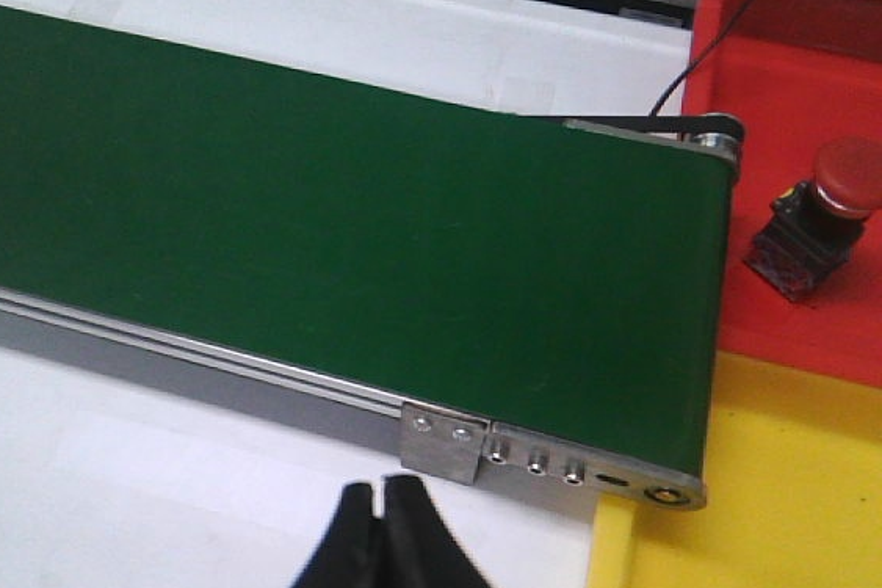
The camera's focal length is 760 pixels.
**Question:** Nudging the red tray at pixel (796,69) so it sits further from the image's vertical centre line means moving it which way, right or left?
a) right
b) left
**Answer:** a

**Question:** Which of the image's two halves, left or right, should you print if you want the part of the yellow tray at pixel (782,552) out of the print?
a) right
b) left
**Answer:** b

